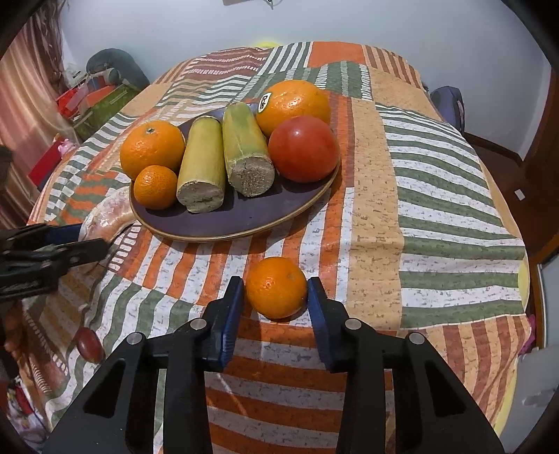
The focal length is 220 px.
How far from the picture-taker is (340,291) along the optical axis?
0.117 m

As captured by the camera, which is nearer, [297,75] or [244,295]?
[244,295]

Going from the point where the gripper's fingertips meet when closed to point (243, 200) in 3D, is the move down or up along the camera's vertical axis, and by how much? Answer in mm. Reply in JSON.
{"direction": "up", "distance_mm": 60}

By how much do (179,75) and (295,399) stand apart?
23.29 inches

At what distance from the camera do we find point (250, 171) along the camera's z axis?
0.140 m

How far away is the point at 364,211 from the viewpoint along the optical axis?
13.7cm

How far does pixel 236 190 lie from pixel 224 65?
43.1cm

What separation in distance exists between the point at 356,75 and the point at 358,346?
14.14 inches

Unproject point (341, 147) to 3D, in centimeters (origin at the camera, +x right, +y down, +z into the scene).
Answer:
(6.1, -7.6, 17.8)

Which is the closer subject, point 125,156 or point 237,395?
point 237,395

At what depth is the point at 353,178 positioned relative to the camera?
0.156 m

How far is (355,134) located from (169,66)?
1.505 m

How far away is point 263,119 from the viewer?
16.1 cm

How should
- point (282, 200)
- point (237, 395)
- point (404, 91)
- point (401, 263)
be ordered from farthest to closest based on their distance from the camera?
point (404, 91), point (282, 200), point (401, 263), point (237, 395)

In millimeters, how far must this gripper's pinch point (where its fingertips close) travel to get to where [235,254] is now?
35

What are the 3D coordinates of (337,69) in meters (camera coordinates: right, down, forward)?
(0.103, -0.261, 0.265)

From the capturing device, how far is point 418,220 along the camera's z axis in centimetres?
12.7

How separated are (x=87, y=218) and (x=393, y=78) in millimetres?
478

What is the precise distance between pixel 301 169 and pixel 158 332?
0.139 metres

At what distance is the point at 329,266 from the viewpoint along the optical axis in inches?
4.91

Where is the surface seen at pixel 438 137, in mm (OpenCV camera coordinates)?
(184, -106, 172)

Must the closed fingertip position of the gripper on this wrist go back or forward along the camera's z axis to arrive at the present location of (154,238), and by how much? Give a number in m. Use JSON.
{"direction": "forward", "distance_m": 0.024}

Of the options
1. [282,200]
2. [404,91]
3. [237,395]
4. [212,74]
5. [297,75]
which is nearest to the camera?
[237,395]

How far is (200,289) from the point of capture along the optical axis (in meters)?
0.128

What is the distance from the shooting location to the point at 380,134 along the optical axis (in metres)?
0.184

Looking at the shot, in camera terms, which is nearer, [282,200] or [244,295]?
[244,295]

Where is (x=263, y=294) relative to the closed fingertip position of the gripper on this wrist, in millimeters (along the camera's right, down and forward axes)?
(-6, -5, -25)
